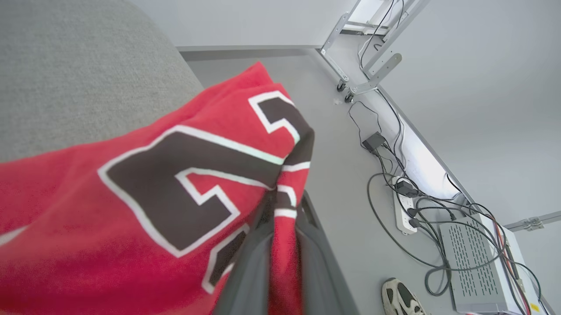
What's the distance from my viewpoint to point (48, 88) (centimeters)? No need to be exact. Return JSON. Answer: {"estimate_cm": 18}
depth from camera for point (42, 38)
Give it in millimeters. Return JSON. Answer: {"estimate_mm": 196}
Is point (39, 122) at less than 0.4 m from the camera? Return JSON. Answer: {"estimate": true}
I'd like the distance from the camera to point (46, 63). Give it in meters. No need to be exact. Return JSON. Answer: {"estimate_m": 0.19}
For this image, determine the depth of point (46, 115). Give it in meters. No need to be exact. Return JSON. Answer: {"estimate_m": 0.17}
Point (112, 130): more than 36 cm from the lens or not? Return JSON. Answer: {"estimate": false}
